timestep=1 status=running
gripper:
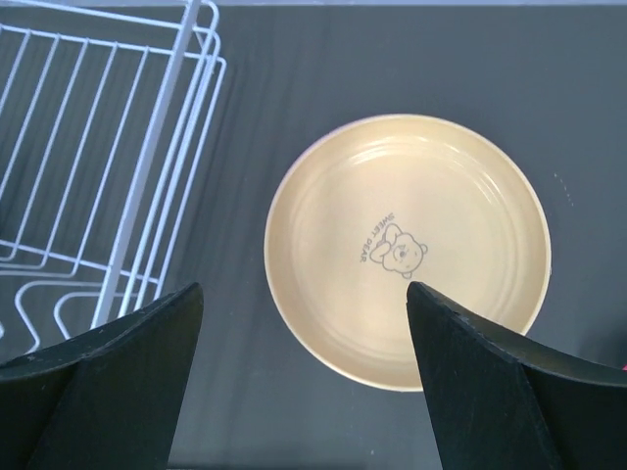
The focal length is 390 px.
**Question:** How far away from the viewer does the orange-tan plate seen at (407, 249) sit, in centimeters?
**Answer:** 29.5cm.

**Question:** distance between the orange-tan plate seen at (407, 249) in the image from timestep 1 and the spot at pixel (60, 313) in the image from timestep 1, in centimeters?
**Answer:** 29.2cm.

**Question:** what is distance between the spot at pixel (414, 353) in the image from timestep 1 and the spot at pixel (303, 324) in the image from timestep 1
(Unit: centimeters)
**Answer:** 8.4cm.

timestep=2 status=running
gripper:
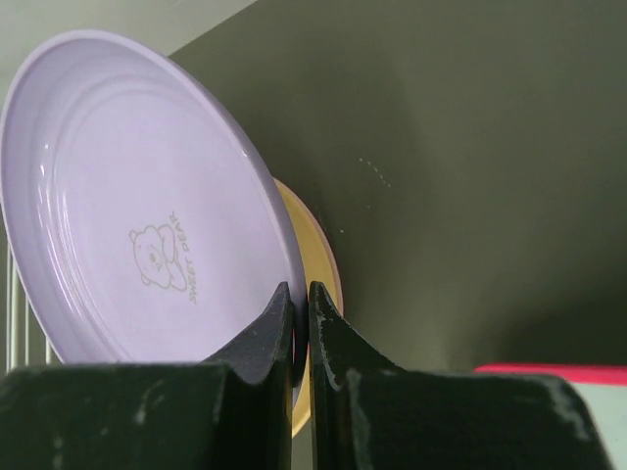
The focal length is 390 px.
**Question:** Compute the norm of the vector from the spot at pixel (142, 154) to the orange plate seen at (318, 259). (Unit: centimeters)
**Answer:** 10.5cm.

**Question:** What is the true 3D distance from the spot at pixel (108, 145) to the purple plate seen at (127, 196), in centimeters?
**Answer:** 2.4cm.

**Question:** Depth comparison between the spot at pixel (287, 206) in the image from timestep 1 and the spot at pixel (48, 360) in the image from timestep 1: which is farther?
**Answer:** The spot at pixel (287, 206) in the image from timestep 1.

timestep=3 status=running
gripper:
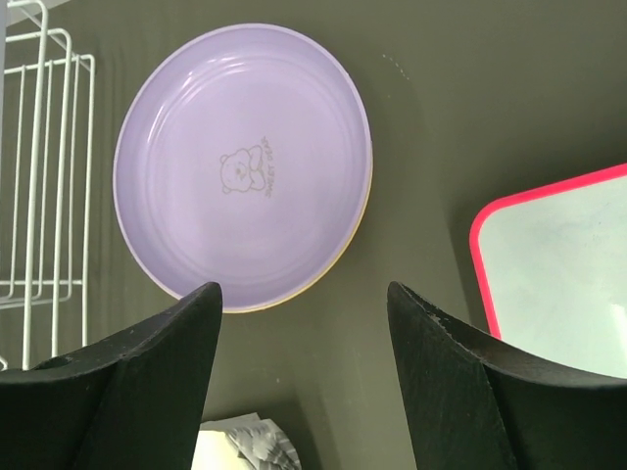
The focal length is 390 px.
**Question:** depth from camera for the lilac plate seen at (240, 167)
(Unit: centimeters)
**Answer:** 29.8cm.

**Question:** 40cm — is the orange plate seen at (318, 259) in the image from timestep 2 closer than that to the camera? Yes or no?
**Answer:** Yes.

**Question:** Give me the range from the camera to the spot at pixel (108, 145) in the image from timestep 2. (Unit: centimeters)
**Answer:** 17.7cm.

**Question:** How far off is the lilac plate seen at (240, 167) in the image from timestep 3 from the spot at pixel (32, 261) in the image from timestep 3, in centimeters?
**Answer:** 21.7cm.

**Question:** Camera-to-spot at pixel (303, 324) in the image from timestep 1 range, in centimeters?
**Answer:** 27.8cm.

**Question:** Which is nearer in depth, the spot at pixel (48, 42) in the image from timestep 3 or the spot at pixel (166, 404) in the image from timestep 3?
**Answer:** The spot at pixel (166, 404) in the image from timestep 3.

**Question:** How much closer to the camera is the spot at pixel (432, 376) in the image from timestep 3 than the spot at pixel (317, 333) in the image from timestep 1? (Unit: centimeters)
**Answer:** 18.5cm.

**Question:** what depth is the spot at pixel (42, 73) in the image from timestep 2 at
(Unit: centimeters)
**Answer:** 16.3cm.

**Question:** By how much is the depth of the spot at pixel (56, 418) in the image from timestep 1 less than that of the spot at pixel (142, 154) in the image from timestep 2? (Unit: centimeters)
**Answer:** 10.5cm.

